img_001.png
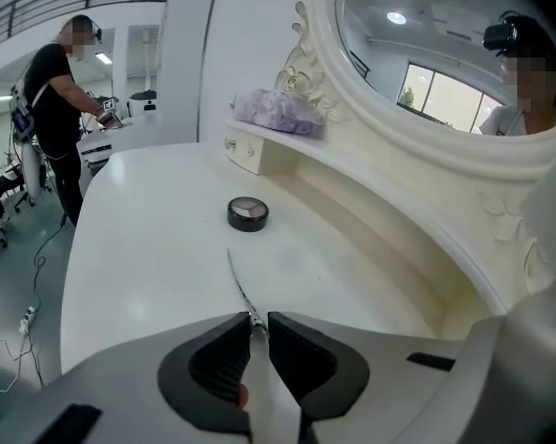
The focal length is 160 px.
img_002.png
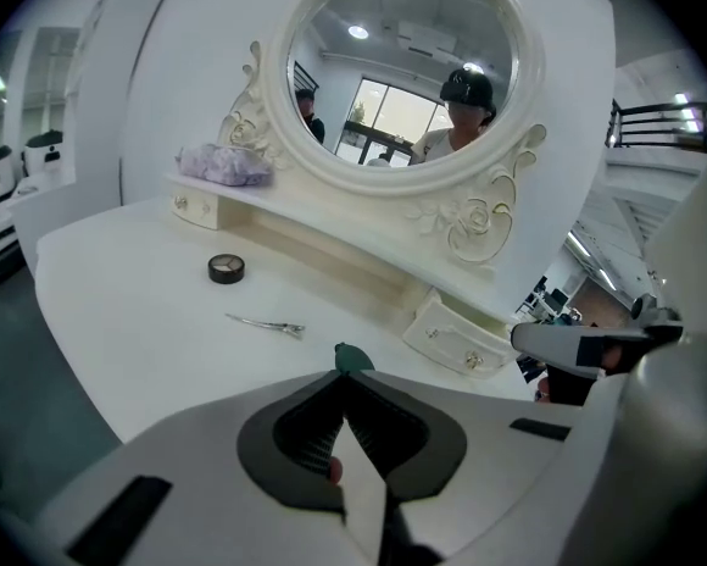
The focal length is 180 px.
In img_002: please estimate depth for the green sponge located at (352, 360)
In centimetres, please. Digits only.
12.1
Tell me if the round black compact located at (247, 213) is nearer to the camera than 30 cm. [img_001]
Yes
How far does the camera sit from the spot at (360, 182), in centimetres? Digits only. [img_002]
30.2
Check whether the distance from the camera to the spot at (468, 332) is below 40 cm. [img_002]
Yes
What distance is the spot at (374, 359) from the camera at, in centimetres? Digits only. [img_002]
20.5
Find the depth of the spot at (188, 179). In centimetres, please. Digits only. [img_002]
23.5
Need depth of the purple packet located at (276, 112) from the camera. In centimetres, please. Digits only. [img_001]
22.5
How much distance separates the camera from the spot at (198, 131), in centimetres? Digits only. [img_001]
94.9
